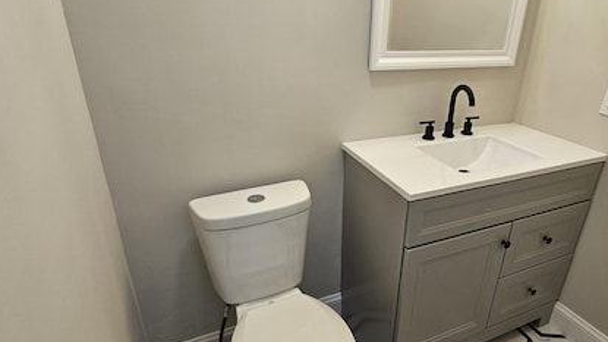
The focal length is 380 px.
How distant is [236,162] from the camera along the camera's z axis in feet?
4.43

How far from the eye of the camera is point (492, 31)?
147 cm

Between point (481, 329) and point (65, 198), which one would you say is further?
point (481, 329)

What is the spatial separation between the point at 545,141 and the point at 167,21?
1.44 meters

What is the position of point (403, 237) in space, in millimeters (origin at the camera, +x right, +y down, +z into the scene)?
(311, 202, 1127)

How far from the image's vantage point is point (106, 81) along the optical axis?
1.15 m

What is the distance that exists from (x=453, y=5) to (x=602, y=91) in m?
0.65

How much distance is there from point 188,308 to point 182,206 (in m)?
0.44

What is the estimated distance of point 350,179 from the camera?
4.73 ft

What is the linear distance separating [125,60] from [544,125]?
1.58 meters

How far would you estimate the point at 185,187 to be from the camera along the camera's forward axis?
1327mm

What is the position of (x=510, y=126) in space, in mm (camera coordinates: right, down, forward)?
(964, -204, 1635)

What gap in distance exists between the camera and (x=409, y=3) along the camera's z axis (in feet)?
4.35

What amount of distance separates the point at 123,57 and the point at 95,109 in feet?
0.54

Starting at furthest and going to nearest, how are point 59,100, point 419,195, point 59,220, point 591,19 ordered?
point 591,19 > point 419,195 > point 59,100 > point 59,220

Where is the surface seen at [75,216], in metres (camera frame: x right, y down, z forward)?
(-0.45, 0.09, 0.86)

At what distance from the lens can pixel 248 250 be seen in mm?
1245

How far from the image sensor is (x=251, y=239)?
1.24 meters

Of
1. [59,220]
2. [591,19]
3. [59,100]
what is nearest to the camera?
[59,220]

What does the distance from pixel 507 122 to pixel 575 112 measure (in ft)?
1.05

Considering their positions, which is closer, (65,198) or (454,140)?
(65,198)

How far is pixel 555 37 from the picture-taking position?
141 cm
